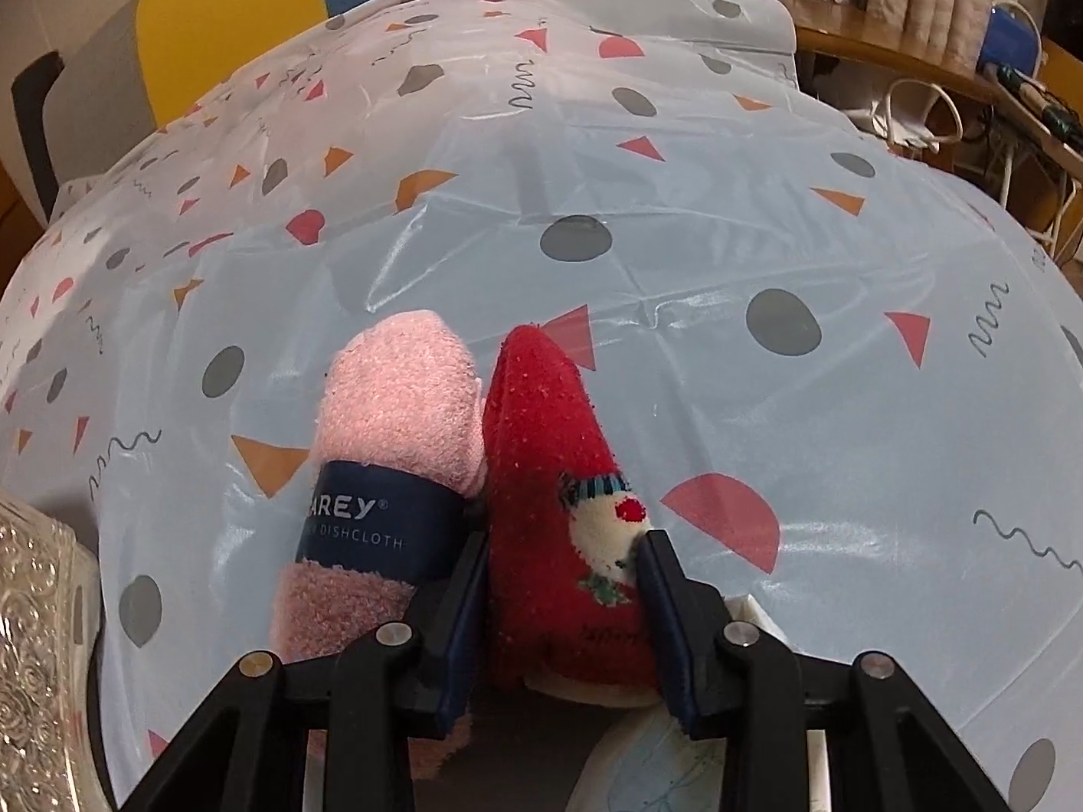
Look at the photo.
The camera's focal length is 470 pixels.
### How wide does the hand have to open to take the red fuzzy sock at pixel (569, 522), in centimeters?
3.6

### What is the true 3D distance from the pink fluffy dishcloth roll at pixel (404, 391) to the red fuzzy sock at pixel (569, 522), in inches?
2.2

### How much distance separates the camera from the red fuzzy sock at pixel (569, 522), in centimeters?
9.9

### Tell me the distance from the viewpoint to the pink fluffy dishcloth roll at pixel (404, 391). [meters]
0.120

